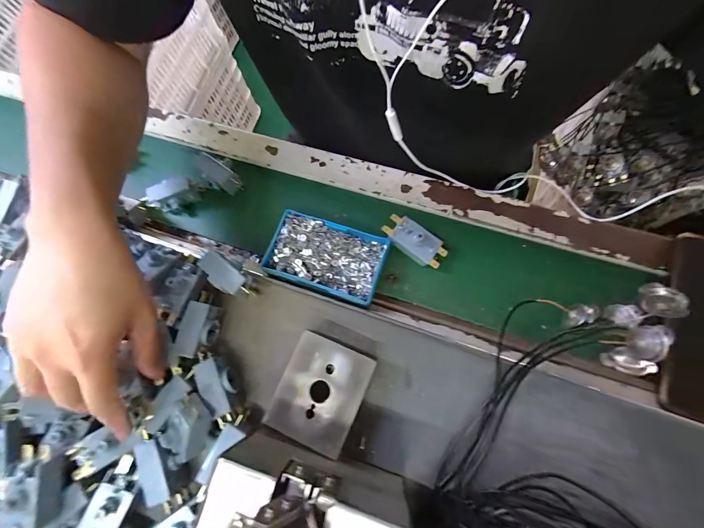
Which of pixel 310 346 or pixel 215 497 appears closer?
pixel 215 497

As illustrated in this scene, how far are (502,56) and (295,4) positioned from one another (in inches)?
5.91

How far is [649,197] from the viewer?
493mm

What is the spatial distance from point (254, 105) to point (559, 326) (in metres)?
1.220

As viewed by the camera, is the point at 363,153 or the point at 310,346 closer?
the point at 310,346

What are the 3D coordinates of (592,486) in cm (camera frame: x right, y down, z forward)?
(18.1, 16.7, 24.0)

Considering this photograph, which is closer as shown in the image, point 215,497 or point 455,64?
point 215,497

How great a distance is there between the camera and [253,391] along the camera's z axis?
0.285 meters

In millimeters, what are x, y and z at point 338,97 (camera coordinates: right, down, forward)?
(-13, -158, 303)

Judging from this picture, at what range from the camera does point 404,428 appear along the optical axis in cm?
26.7

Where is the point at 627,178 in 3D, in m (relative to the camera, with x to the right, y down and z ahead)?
(0.412, -0.127, 0.477)

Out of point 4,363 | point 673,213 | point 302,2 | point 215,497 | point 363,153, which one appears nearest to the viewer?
point 215,497

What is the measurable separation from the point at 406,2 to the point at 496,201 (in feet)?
0.671

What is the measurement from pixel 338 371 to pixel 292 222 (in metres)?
0.157

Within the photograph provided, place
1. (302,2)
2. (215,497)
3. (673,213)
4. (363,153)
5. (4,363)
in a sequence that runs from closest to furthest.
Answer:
(215,497) < (302,2) < (4,363) < (363,153) < (673,213)

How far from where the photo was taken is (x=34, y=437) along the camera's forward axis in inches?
10.39

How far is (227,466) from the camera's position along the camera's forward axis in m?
0.199

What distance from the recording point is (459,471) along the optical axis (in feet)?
0.821

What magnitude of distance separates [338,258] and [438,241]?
0.102 m

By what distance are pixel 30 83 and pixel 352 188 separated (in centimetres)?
27.7

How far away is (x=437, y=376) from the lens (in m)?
0.279

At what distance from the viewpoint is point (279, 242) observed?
32.6 centimetres

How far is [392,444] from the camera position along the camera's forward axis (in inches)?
10.44
